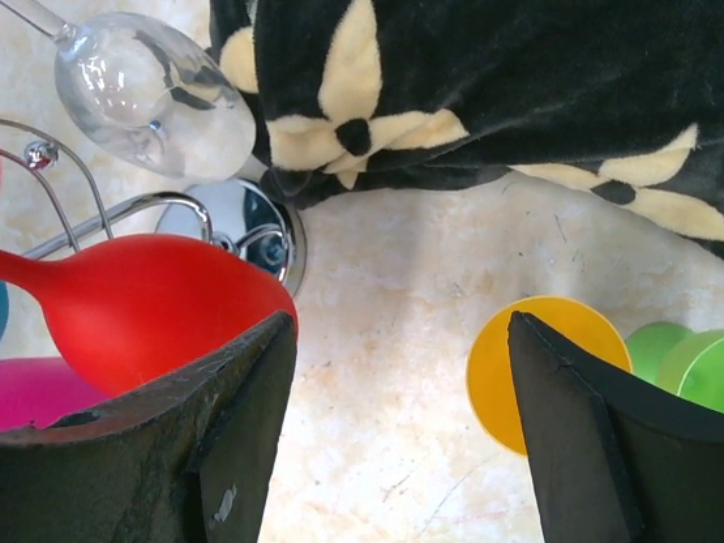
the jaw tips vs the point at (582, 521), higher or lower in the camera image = higher
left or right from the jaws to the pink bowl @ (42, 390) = left
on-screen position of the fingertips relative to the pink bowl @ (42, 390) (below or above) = above
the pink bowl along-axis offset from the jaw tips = 1.8 cm
